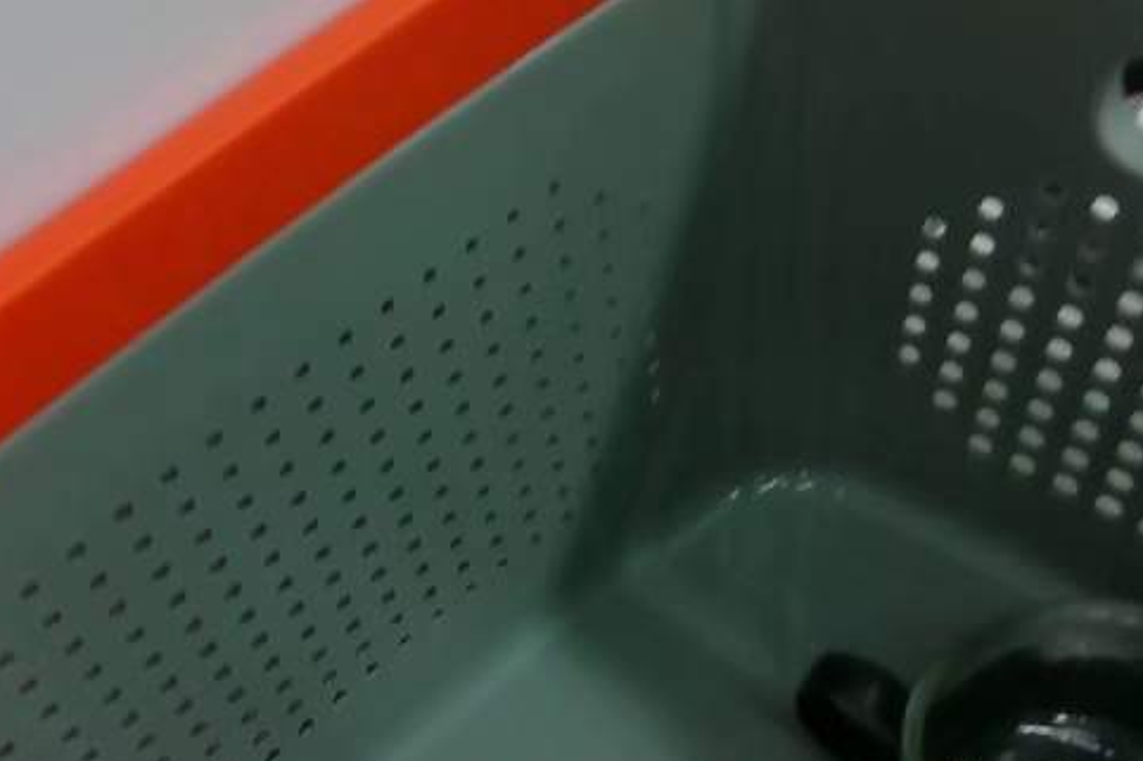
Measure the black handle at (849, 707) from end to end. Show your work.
Real span ≈ 2.4 cm
Opposite edges: (807, 679), (899, 740)
Span in the image = √((899 − 807)² + (740 − 679)²) = 110 px
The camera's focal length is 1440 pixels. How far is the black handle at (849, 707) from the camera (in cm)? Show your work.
Depth = focal length × real span / span in the image = 1440 × 2.4 / 110 = 31.4 cm
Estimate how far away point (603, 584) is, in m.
0.368
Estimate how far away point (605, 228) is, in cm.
29.1
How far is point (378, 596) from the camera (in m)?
0.317
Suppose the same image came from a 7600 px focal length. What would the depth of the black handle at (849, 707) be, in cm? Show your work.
Depth = focal length × real span / span in the image = 7600 × 2.4 / 110 = 165.8 cm
